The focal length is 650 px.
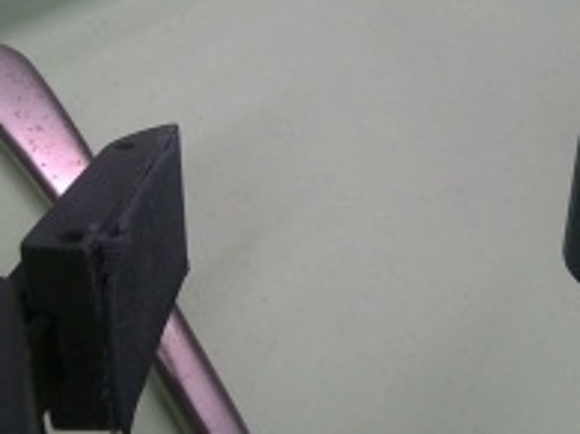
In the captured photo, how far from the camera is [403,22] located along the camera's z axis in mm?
219

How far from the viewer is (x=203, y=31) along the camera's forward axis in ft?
0.596

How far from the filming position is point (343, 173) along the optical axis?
180mm

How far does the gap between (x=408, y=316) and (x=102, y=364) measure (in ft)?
0.363

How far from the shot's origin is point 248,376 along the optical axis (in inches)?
5.75

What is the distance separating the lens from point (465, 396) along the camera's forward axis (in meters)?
0.165

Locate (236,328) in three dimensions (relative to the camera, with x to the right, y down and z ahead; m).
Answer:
(-0.012, 0.025, 0.150)

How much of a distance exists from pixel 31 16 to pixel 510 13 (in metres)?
0.179

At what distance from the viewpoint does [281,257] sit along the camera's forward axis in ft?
0.530

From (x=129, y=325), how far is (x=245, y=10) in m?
0.138

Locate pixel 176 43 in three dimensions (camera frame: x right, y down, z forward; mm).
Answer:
(-31, -48, 176)

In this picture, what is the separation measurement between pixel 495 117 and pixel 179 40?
109 mm

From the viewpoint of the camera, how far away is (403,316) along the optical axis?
0.168m

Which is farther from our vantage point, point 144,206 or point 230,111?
point 230,111

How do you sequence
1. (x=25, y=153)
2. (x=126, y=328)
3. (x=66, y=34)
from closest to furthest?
(x=126, y=328) → (x=25, y=153) → (x=66, y=34)

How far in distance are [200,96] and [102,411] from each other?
113 mm

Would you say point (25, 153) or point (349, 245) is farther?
point (349, 245)

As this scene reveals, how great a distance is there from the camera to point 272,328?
0.153 meters

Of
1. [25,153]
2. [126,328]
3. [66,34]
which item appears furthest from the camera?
[66,34]

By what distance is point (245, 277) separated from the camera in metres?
0.156

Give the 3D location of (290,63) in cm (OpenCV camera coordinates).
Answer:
(0.0, -4.6, 19.0)

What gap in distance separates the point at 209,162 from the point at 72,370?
99 mm

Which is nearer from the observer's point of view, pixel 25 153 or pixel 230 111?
pixel 25 153
